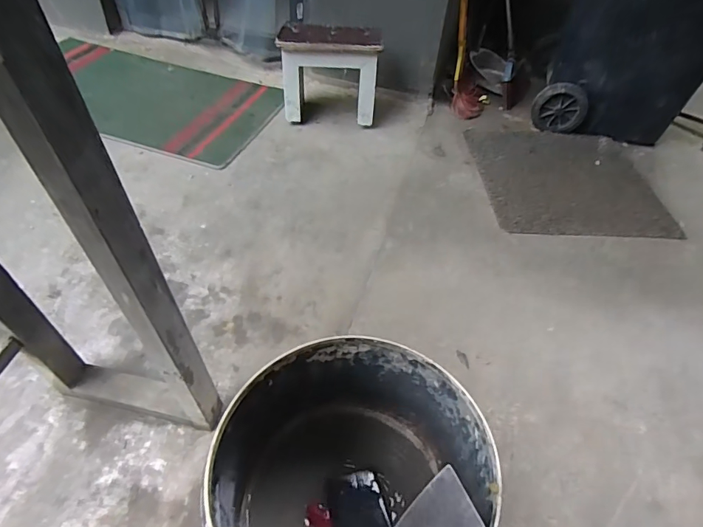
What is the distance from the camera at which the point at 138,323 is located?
0.572m

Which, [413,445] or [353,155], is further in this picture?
[353,155]

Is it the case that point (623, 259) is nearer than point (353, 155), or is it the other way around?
point (623, 259)

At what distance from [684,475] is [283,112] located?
1.395 meters

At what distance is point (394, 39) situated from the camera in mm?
1553

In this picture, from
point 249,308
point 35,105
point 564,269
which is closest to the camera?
point 35,105

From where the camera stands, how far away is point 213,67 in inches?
65.09

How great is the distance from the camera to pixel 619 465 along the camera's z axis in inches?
32.94

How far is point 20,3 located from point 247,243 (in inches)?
32.27

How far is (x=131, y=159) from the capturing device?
1296mm

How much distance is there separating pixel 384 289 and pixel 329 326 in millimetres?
164

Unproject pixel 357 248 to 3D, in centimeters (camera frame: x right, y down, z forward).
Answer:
(1.4, -3.9, 115.3)

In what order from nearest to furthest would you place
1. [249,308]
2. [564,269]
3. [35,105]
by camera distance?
[35,105]
[249,308]
[564,269]

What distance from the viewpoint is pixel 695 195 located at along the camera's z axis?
1.441 meters

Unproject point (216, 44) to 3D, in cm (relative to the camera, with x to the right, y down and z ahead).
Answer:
(-50.7, -82.4, 169.9)

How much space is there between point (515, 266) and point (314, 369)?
0.744 metres

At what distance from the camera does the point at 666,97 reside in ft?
4.827

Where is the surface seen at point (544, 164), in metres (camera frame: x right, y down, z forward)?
(0.610, -0.314, 1.425)

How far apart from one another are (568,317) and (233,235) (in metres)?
0.837

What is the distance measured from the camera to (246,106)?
1512 millimetres

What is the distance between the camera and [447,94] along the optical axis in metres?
1.630

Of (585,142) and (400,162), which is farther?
(585,142)

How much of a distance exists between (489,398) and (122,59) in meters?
1.699
